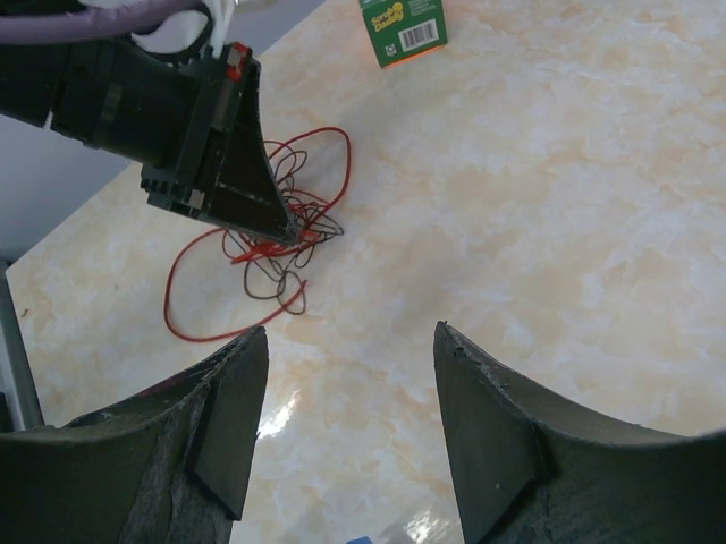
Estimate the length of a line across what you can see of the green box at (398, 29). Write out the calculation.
Physical size ≈ 7.2 cm
Edges: (369, 33), (444, 24)
Size in the image = √((444 − 369)² + (33 − 24)²) = 76 px
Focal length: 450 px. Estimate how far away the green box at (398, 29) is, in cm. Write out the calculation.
Depth = focal length × physical size / size in the image = 450 × 7.2 / 76 = 42.6 cm
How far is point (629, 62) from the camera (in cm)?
36.4
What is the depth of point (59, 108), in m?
0.208
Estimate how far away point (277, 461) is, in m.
0.319
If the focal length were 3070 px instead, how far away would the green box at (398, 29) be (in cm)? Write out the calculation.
Depth = focal length × physical size / size in the image = 3070 × 7.2 / 76 = 290.8 cm
